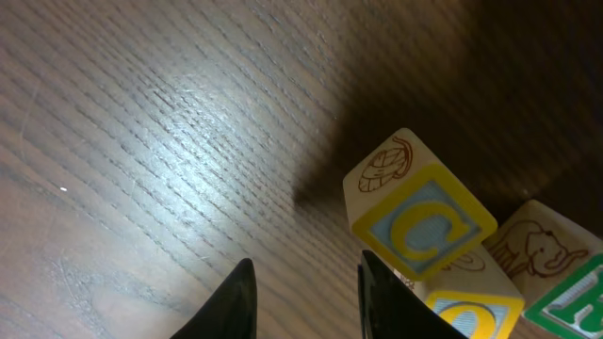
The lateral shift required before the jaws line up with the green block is 82 millimeters to the right.
